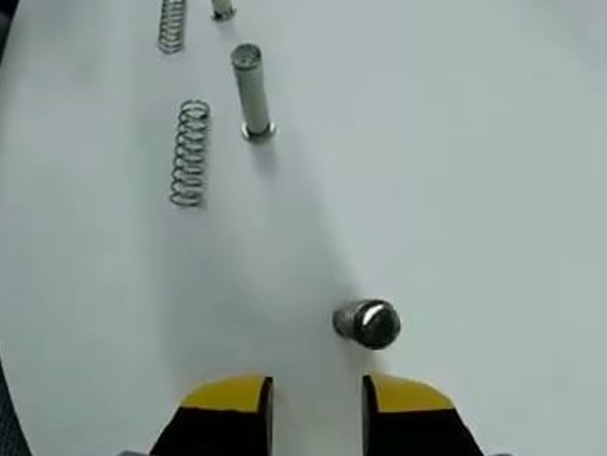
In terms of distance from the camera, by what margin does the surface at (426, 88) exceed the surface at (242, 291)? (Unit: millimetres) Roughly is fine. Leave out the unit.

32

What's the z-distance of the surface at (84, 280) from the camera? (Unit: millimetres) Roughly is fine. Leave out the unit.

151

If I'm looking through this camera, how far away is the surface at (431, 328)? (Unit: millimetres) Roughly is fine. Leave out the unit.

151

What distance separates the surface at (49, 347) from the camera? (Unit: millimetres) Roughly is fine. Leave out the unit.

141

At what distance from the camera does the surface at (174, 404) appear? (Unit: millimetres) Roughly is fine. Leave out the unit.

138

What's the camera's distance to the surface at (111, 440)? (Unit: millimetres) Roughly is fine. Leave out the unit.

131

